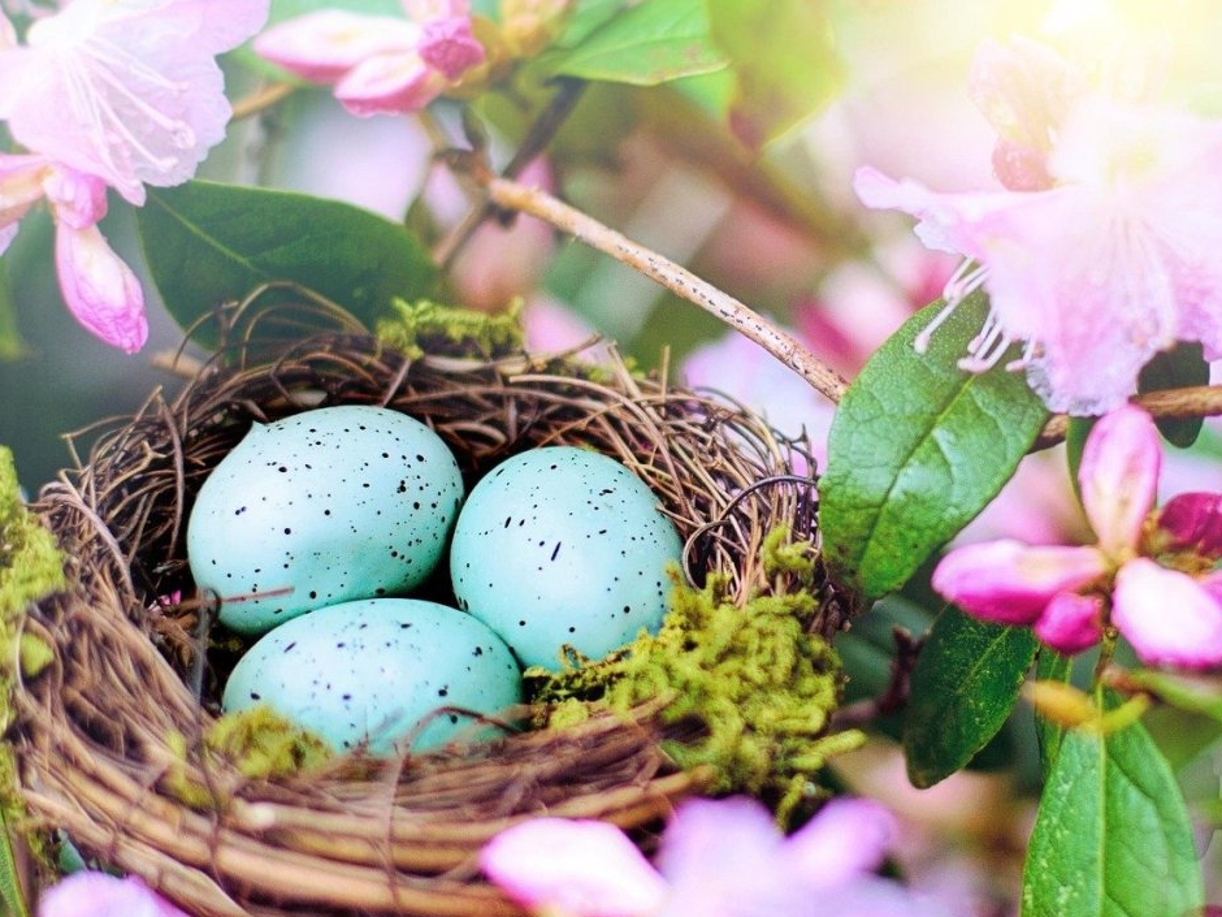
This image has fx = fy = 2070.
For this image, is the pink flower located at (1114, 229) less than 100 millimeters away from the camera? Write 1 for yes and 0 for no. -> 0
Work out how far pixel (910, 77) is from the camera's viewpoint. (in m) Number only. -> 0.216
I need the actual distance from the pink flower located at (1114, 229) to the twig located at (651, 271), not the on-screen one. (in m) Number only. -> 0.049
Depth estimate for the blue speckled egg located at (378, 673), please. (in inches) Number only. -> 8.6
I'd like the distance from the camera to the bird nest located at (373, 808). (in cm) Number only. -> 19.1
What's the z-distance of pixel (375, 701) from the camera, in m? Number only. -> 0.217
